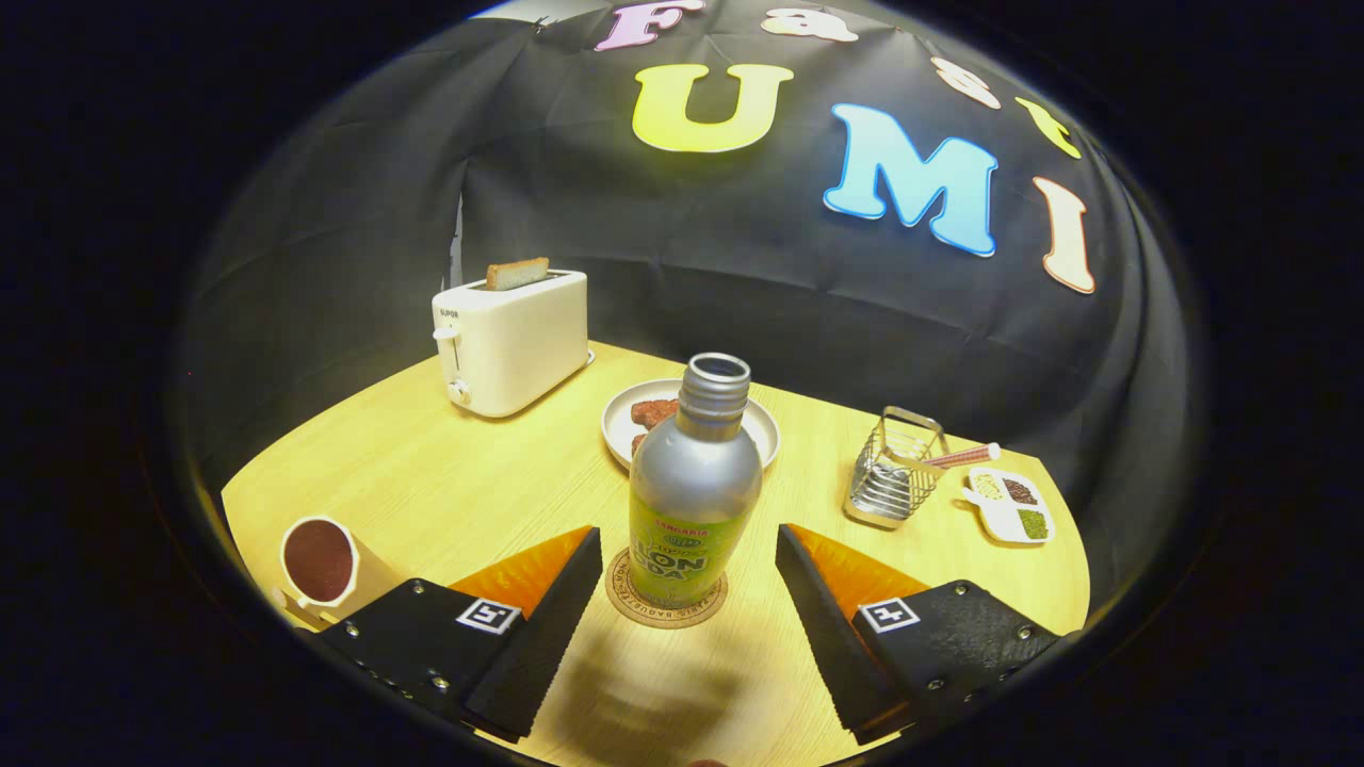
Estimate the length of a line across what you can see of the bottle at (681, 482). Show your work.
Physical size ~ 5.5 cm
Endpoints: (630, 482), (762, 482)
Apparent size = 762 - 630 = 132 px
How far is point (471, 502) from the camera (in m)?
0.279
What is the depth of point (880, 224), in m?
0.443
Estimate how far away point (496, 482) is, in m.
0.309
